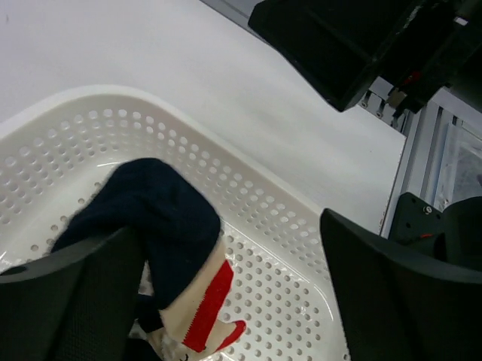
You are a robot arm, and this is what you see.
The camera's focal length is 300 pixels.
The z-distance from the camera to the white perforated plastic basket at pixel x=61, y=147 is 245 millimetres.
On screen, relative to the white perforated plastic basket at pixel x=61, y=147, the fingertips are lower.
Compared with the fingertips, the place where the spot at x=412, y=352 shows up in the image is lower.
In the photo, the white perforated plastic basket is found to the left of the gripper.
